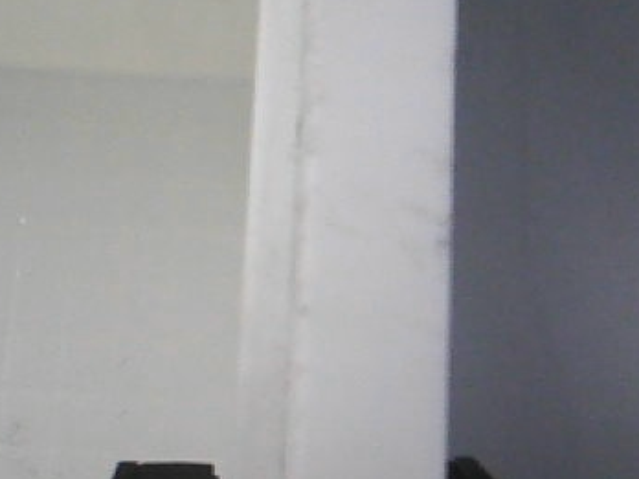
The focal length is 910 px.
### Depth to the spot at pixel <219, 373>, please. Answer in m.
0.297

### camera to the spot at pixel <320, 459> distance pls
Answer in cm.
7.4

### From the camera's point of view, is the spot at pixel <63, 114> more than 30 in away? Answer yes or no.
no

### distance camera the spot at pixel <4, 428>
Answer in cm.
29.2

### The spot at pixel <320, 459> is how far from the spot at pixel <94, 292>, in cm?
23.8

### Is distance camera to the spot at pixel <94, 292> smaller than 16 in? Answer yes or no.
yes

